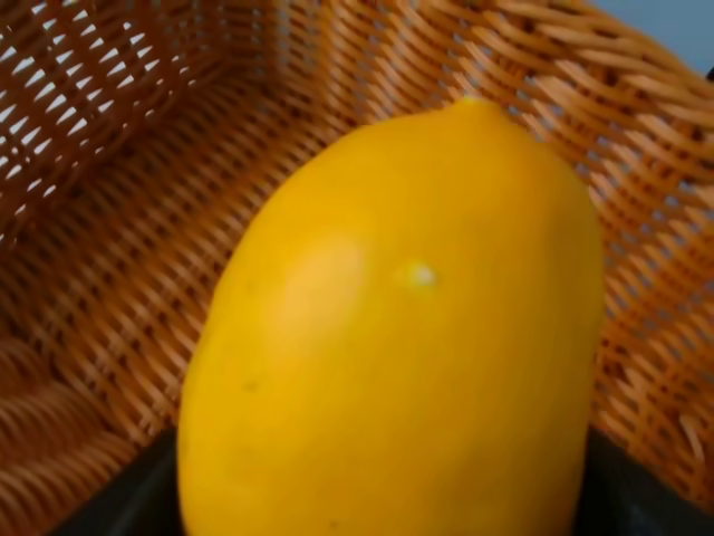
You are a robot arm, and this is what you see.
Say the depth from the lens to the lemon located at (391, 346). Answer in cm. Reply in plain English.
About 7.6 centimeters.
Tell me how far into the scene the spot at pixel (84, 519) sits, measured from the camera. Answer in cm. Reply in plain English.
That's 8.7 centimeters.
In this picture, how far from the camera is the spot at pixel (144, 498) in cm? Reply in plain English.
It's about 9.5 centimeters away.
